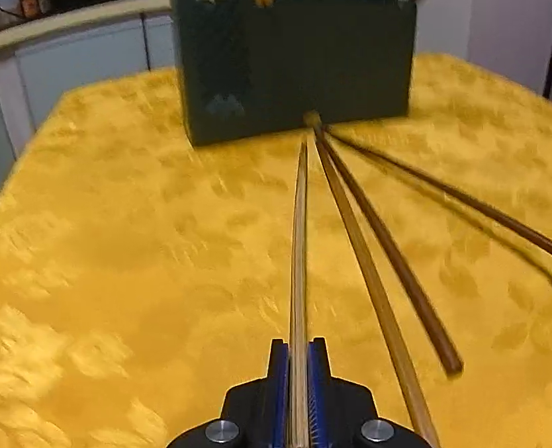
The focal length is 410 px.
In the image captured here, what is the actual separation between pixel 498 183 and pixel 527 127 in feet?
0.549

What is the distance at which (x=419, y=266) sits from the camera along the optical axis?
20.6 centimetres

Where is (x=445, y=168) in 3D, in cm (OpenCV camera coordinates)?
(13.0, -4.5, 29.6)

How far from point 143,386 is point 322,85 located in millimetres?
275

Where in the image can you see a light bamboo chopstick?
[301,238]

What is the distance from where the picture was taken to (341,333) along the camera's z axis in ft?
0.565

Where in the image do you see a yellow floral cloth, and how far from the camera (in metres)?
(94, 212), 0.263 metres

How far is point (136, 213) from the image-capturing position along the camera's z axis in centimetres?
25.7

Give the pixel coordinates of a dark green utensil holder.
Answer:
(293,59)

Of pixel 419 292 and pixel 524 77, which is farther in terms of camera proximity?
pixel 524 77

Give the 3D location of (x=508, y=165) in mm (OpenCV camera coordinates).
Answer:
(195, -52, 303)

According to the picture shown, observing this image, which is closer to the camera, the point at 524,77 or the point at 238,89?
the point at 238,89

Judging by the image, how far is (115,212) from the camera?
260mm

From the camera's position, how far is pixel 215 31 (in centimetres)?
28.1

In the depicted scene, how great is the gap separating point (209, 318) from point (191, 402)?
1.75 inches

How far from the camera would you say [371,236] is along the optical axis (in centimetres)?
22.7

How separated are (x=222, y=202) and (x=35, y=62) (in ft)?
3.214

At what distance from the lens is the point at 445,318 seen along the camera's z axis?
0.175 m

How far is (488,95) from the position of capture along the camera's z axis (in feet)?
1.535
